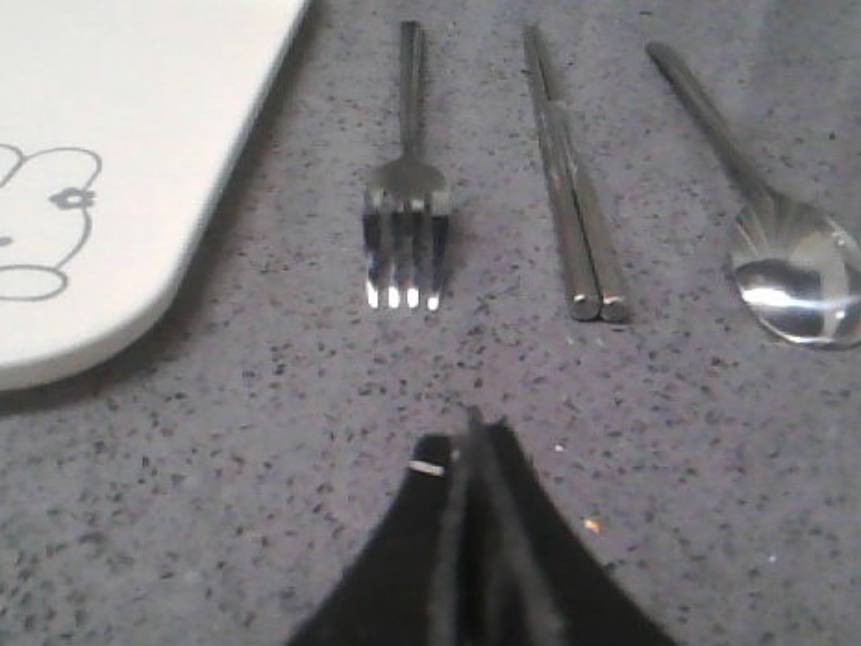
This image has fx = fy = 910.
Would shifting the gripper to the right, as the camera sees it, shrink its sideways misalignment with the spoon at <774, 219>?
Answer: yes
A curtain drawn sideways across the camera's view hides the spoon at <774, 219> sooner than the silver fork at <408, 184>. Was it drawn from the right or left?
Answer: right
